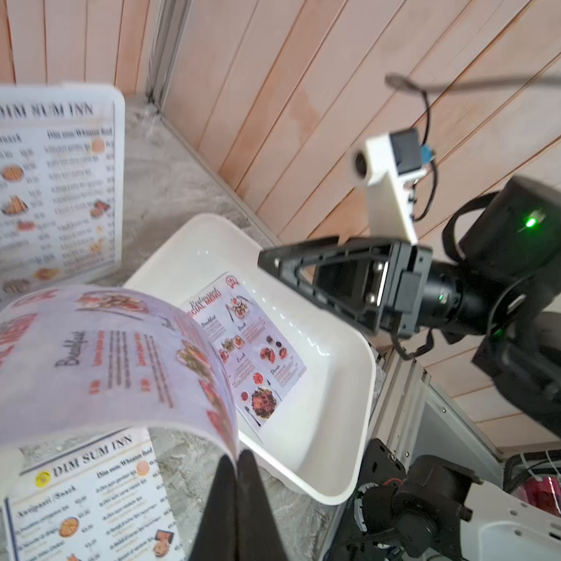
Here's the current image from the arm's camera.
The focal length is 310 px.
The white tray at pixel <308, 447>: nearer than 180 mm to the end effector's fingertips? Answer in JSON.
Answer:
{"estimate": false}
